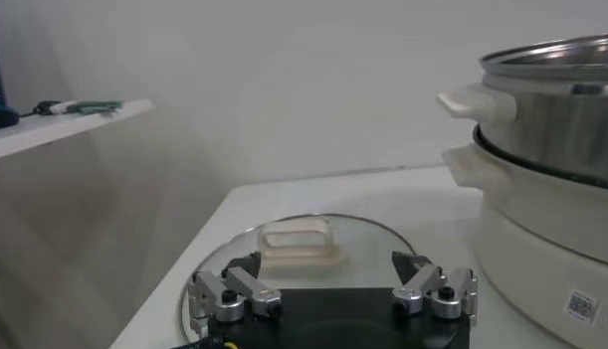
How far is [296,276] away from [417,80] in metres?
0.423

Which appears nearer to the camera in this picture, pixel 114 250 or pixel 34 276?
pixel 114 250

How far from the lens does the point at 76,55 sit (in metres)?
0.655

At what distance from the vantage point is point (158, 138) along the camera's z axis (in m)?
0.698

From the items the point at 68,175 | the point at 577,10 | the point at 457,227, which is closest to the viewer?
the point at 457,227

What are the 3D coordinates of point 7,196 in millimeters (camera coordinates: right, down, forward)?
(-714, 53, 794)

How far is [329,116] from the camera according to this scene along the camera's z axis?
641mm

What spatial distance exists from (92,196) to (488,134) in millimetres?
821

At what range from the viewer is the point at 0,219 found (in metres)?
0.821

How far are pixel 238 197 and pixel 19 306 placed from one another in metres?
0.806

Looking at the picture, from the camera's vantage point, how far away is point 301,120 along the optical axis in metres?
0.650

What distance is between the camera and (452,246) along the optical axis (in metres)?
0.403

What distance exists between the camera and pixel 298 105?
25.22 inches

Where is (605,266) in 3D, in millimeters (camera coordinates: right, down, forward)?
(203, 62, 212)

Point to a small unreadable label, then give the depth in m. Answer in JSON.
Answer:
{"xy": [580, 305], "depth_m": 0.228}

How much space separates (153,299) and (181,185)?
0.372 meters

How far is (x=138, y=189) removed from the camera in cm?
74.8

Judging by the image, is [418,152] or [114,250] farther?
[114,250]
